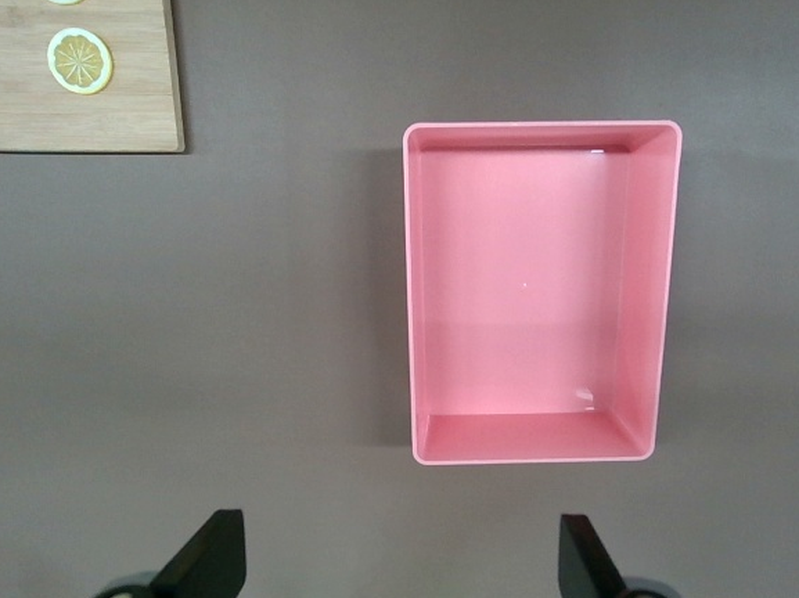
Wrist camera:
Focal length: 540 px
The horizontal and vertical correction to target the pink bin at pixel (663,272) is 8.6 in right and 2.9 in up.
